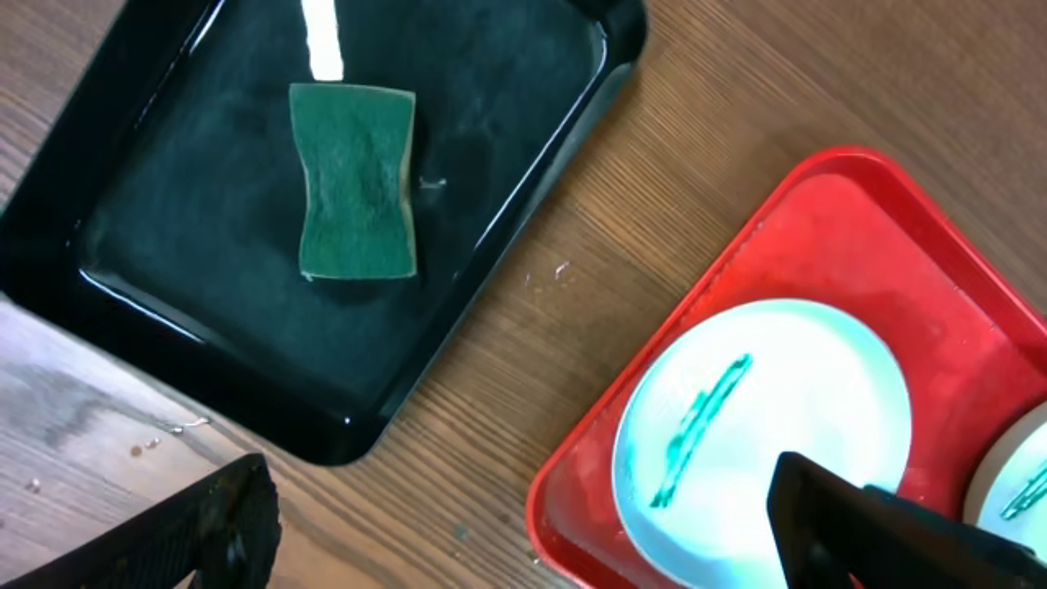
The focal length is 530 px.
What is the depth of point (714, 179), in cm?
29.7
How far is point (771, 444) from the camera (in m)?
0.327
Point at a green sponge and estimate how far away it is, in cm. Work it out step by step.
Location: (350, 120)
Edge pixels: (352, 85), (354, 278)
Size in the image = sqrt((354 - 352)**2 + (278 - 85)**2) = 193 px
Actual size ~ 8.7 cm
Depth = focal length * actual size / size in the image = 530 * 8.7 / 193 = 23.9 cm
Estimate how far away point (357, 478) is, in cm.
30.5
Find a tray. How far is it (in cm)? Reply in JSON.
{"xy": [848, 242], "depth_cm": 31.0}
